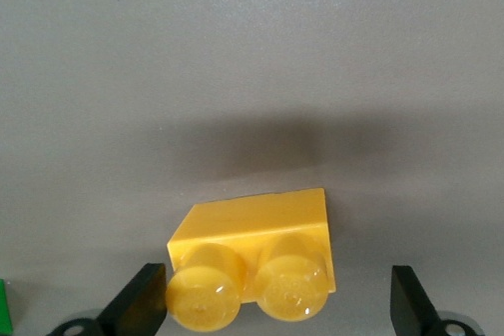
Taking x to grow rightward, would the offset dx = x_centre - x_object for the green brick located at (0,321) be negative or positive?
positive

Which way does the block located at (257,249) slide in the picture if it's pulled toward the green brick located at (0,321), left or right?
left

